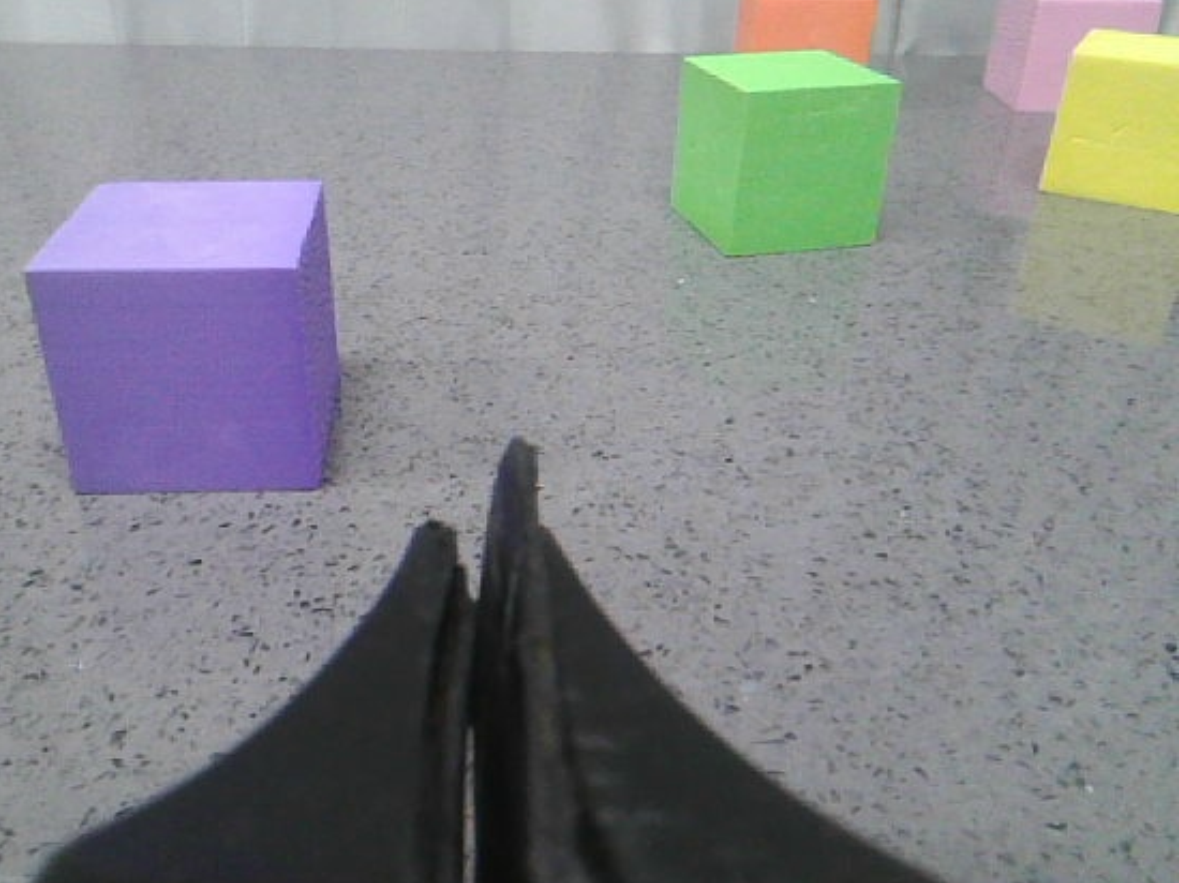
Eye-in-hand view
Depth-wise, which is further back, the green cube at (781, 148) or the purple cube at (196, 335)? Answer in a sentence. Of the green cube at (781, 148) and the purple cube at (196, 335), the camera is farther from the green cube.
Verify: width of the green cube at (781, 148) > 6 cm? yes
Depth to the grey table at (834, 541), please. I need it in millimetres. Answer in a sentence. Measured from the camera, the grey table at (834, 541) is 241 mm away.
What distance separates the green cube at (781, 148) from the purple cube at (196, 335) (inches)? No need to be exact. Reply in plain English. Straight-line distance, the green cube at (781, 148) to the purple cube at (196, 335): 9 in.
